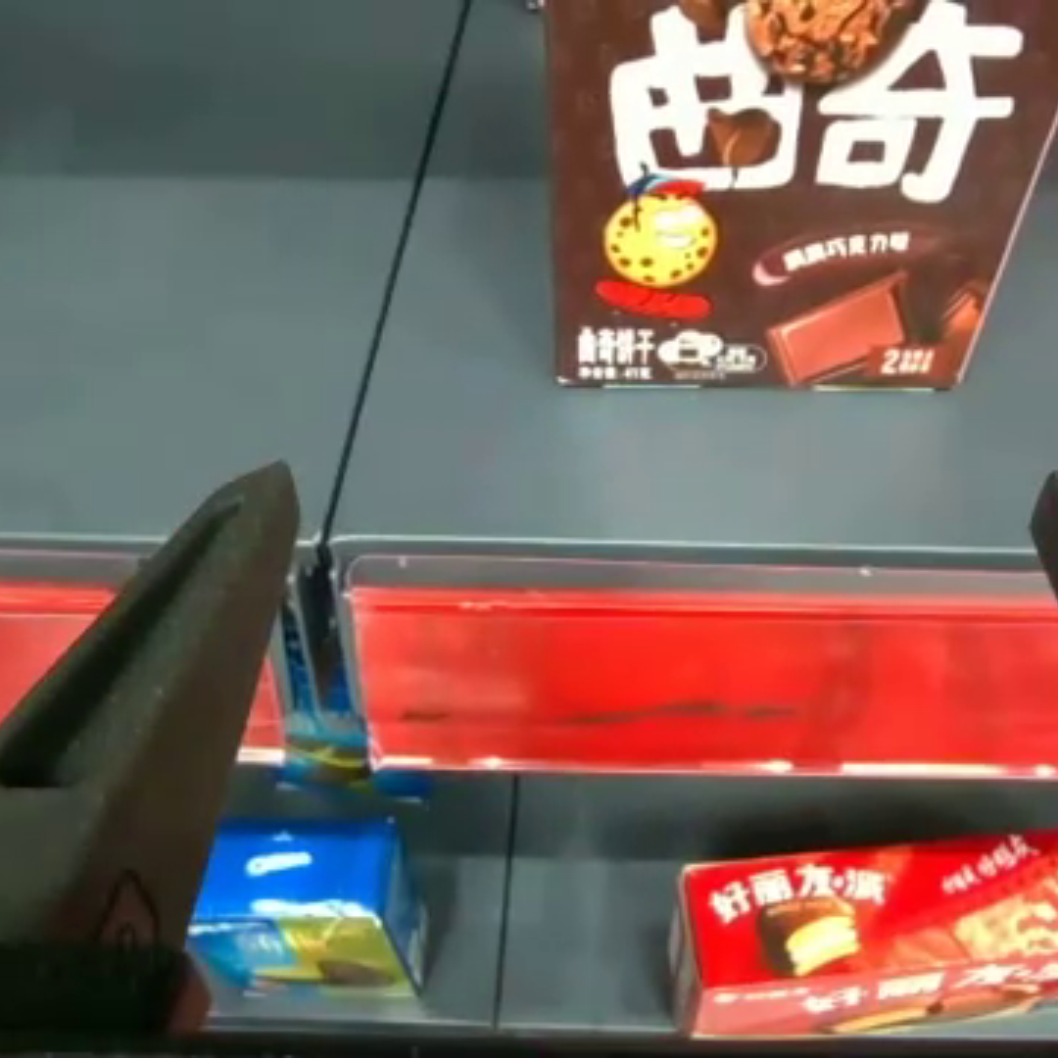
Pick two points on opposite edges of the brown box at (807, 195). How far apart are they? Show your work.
True span ≈ 9.2 cm
Endpoints: (553, 195), (1030, 195)
Span in pixels = 1030 - 553 = 477 px
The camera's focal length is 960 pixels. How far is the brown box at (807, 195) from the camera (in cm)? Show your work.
Distance from the camera = focal length × true span / span in pixels = 960 × 9.2 / 477 = 18.5 cm
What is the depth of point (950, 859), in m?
0.441
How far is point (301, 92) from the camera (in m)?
0.299
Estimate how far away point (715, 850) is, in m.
0.517
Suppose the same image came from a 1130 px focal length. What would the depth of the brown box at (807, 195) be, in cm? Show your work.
Distance from the camera = focal length × true span / span in pixels = 1130 × 9.2 / 477 = 21.8 cm
